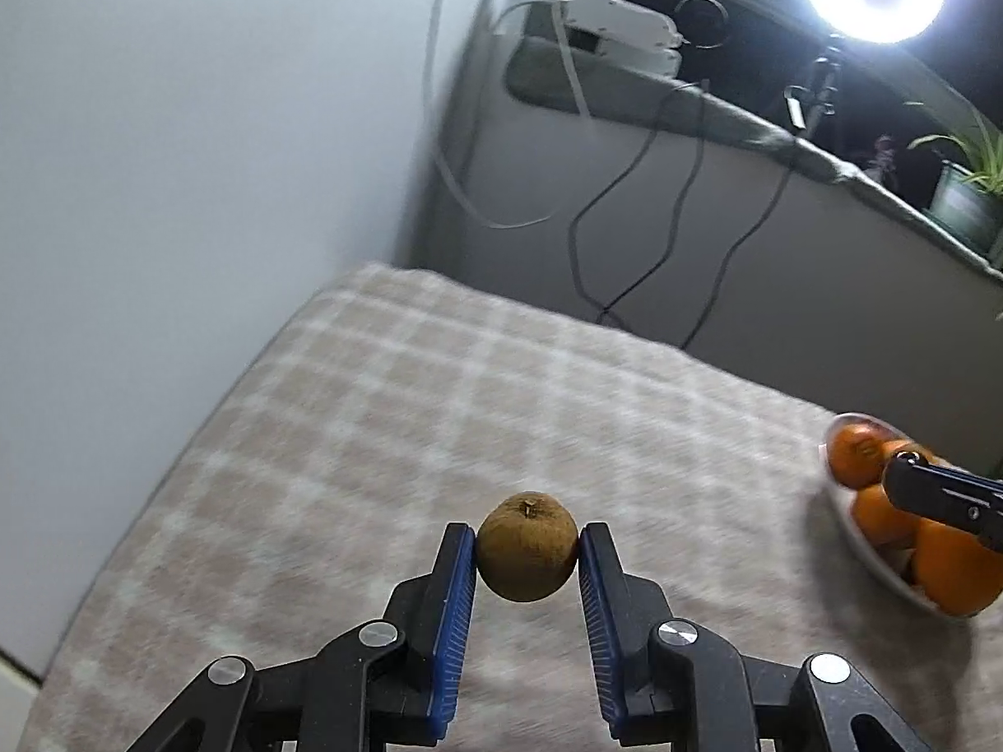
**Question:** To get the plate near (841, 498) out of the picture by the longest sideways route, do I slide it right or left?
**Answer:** left

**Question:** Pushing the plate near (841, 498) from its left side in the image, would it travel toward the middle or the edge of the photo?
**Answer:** the edge

